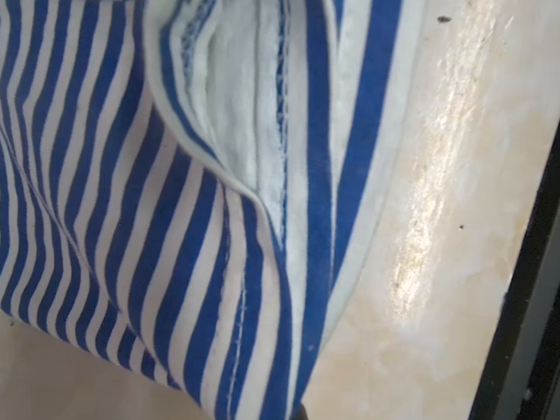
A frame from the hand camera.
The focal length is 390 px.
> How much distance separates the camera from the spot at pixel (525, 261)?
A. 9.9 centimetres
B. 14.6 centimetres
B
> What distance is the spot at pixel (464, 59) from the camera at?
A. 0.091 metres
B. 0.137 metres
B
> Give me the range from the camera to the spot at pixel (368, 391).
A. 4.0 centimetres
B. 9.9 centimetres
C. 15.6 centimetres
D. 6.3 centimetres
C
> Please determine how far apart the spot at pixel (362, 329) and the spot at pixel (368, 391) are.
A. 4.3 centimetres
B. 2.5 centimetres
B
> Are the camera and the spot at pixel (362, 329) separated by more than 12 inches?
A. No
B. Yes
A
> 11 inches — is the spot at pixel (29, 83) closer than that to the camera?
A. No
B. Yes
B
